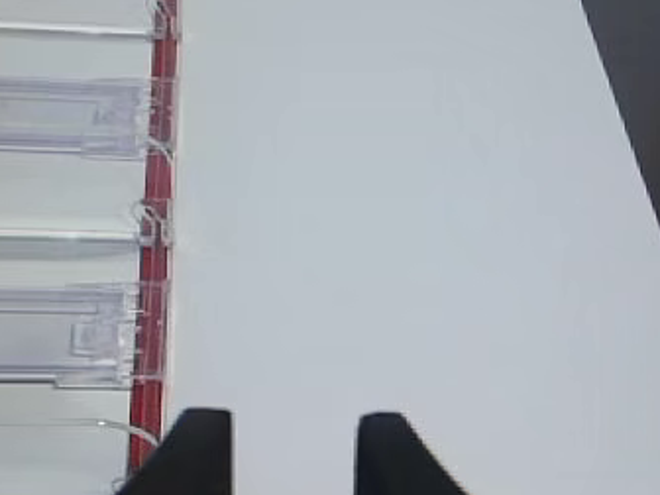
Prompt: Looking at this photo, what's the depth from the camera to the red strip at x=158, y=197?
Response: 37.2 cm

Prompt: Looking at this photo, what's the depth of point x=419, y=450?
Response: 10.3 cm

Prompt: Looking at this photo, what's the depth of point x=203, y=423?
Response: 11.1 cm

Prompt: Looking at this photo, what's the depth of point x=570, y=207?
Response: 39.9 cm

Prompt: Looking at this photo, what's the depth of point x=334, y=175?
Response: 39.2 cm

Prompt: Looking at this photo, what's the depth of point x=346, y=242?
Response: 37.1 cm

